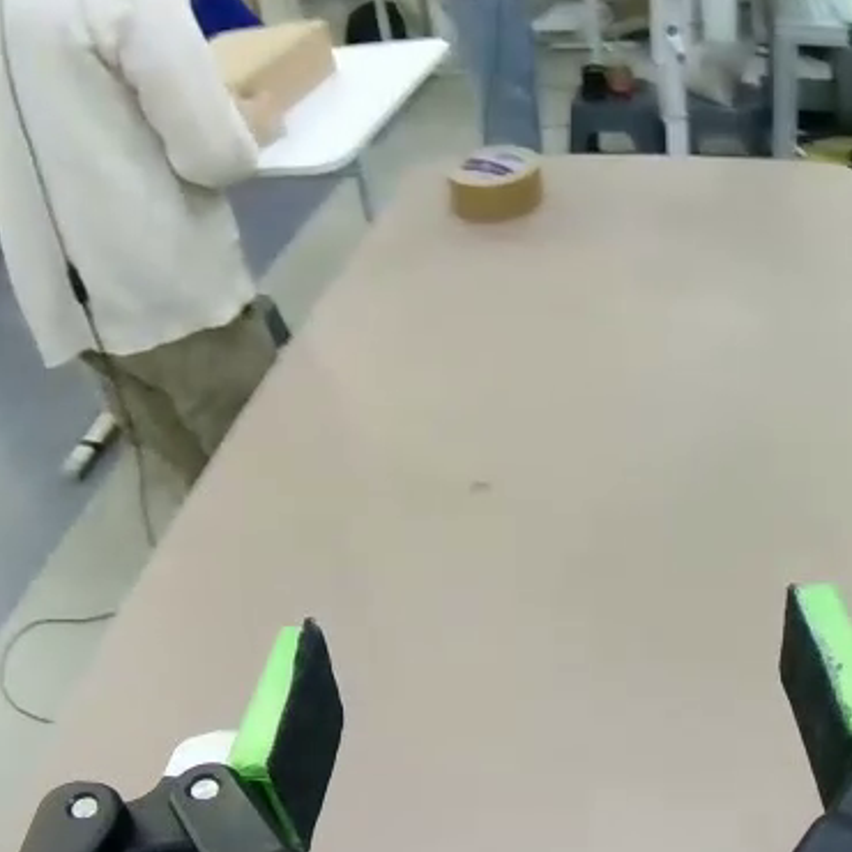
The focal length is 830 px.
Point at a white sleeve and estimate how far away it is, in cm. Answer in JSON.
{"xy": [164, 56], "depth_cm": 83.8}
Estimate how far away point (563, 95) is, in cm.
354.2
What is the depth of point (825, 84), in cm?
277.2
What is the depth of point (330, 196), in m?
2.998
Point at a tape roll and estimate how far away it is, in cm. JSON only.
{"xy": [496, 185], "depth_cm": 91.2}
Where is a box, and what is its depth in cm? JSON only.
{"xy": [277, 63], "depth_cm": 135.1}
